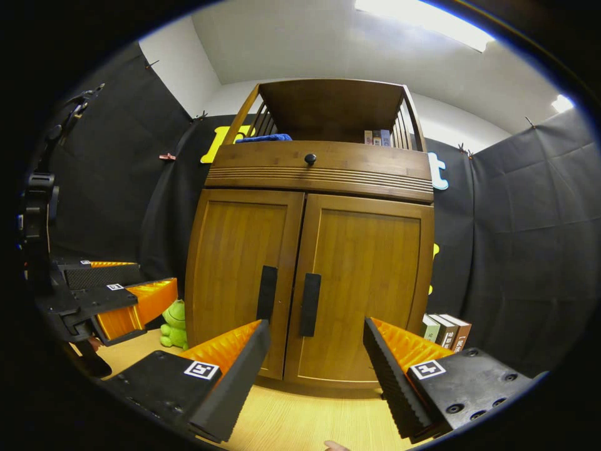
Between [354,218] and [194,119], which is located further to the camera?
[194,119]

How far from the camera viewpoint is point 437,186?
38.36 inches

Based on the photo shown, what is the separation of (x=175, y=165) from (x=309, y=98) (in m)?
0.863

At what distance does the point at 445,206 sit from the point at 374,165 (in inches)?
33.67

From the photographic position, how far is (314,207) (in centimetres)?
42.7

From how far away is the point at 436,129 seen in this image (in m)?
1.210

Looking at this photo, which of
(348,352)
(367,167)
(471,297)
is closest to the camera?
(348,352)

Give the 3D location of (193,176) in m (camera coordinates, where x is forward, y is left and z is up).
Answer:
(0.987, 0.607, 0.309)

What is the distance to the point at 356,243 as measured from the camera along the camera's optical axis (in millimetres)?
393

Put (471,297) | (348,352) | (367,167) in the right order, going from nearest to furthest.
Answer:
1. (348,352)
2. (367,167)
3. (471,297)

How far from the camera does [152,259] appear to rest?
847 millimetres

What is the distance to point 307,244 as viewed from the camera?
0.413 metres

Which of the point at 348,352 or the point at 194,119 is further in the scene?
the point at 194,119

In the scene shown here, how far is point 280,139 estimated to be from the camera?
0.543m

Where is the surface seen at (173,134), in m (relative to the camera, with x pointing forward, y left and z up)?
(0.951, 0.812, 0.645)

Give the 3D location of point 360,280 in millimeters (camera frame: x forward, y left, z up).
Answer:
(375, -120, -126)

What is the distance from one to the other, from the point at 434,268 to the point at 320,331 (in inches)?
34.40

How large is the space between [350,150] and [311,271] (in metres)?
0.338

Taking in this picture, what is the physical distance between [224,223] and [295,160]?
0.807 feet

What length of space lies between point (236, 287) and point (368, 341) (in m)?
0.368

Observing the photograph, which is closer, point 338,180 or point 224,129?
point 338,180

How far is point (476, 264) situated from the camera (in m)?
0.816

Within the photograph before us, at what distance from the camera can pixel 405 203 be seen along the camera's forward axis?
388mm
